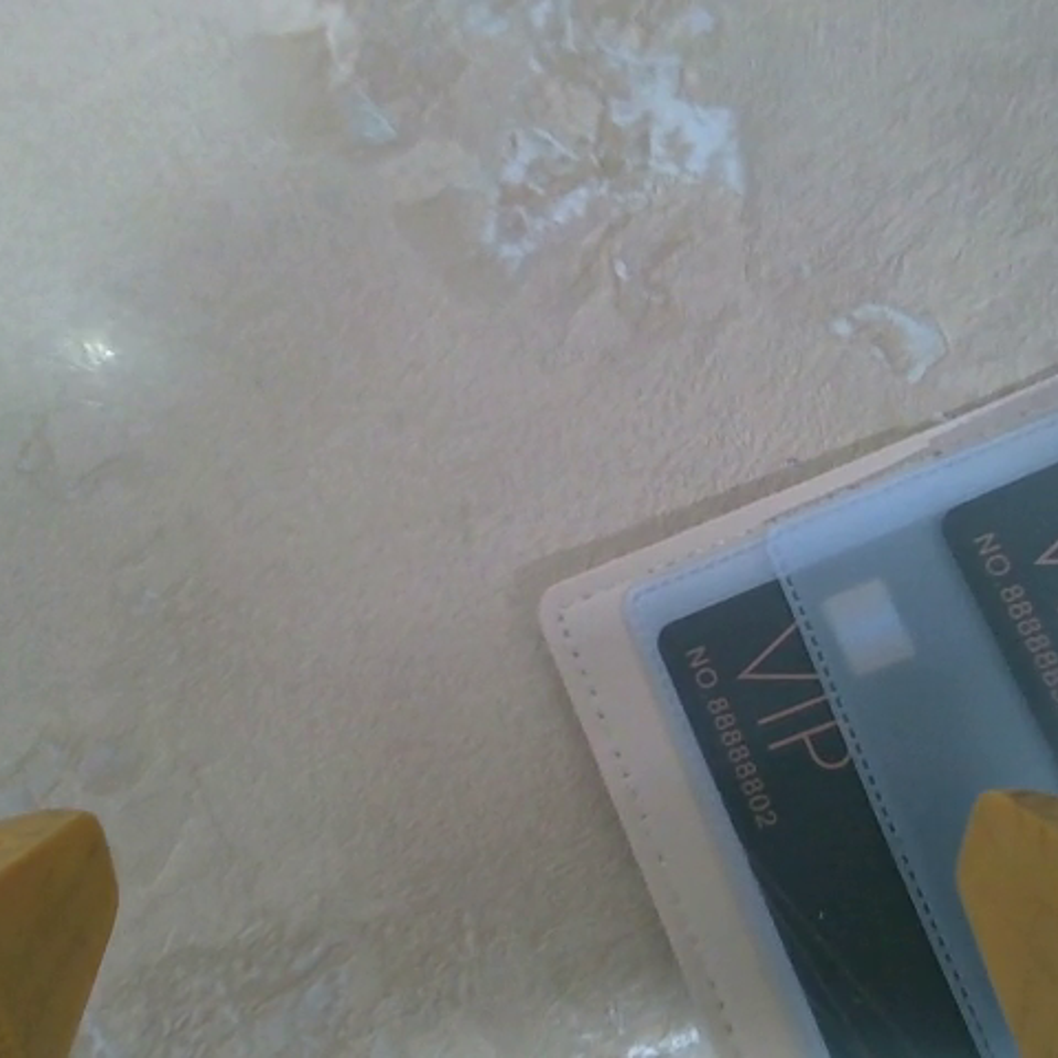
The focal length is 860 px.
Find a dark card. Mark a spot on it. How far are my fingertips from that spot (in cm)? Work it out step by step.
Where the fingertips would meet: pixel (527, 836), depth: about 9.4 cm
Dark card: pixel (737, 655), depth: about 12.1 cm
Forward = object depth - fingertip depth = 12.1 - 9.4 = 2.7 cm
Right of the fingertips: about 3.0 cm
Down from the fingertips: about -1.6 cm
Straight-line distance = sqrt(forward^2 + right^2 + down^2) = sqrt(2.7^2 + 3.0^2 + (-1.6)^2) = 4.3 cm
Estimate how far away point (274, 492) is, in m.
0.14
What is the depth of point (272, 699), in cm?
14.0
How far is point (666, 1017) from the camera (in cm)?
12.2
